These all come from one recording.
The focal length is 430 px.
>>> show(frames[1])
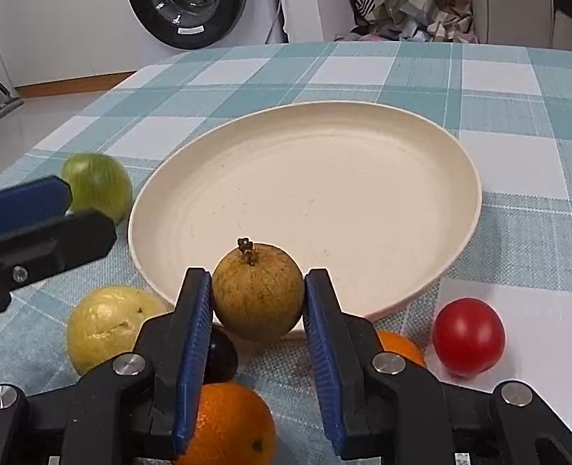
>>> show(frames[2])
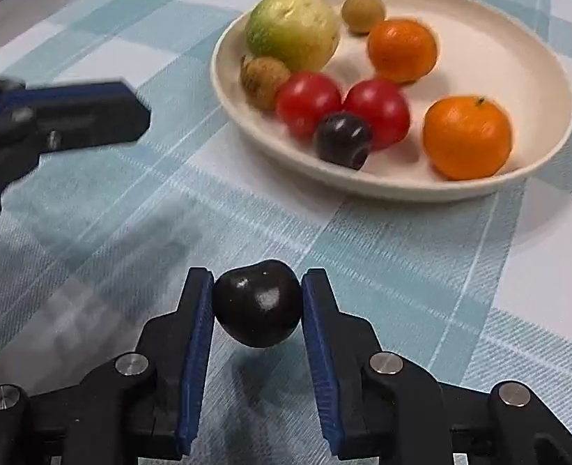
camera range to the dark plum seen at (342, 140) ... 7 in
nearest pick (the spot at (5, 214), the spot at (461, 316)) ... the spot at (461, 316)
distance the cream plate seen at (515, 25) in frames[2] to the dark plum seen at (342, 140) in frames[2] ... 6 in
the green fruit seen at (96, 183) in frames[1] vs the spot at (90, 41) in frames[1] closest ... the green fruit seen at (96, 183) in frames[1]
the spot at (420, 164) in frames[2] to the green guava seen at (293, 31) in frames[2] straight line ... 3 in
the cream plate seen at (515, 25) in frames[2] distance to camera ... 9 in
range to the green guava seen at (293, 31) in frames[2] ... 8 in
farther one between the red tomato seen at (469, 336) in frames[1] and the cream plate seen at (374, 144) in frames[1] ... the cream plate
